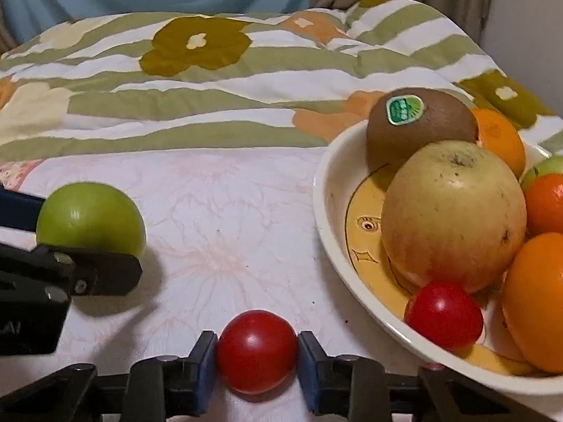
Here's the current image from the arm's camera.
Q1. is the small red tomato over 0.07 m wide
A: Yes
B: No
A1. B

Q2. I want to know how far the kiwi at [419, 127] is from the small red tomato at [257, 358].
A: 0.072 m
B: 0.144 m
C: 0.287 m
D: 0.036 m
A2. B

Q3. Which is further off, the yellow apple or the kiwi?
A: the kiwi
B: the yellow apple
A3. A

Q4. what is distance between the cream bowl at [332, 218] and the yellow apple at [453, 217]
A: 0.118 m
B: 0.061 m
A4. B

